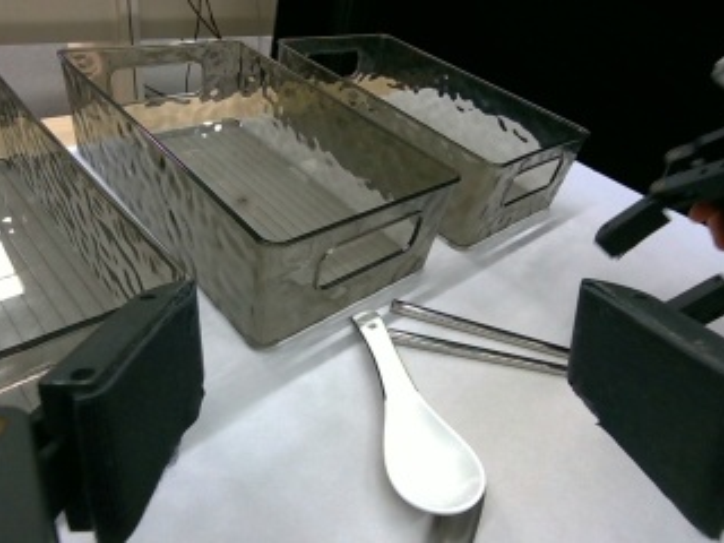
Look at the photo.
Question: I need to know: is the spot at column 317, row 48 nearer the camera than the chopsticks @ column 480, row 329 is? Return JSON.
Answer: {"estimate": false}

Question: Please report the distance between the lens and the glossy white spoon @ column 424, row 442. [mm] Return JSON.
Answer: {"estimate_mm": 243}

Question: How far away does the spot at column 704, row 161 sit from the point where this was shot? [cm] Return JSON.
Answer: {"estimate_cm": 28.5}

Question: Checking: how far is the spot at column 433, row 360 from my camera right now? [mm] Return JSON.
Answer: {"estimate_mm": 293}

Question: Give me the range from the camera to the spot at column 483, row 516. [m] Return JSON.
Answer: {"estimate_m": 0.225}

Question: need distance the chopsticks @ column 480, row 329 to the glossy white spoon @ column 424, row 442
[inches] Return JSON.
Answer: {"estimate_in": 3.9}

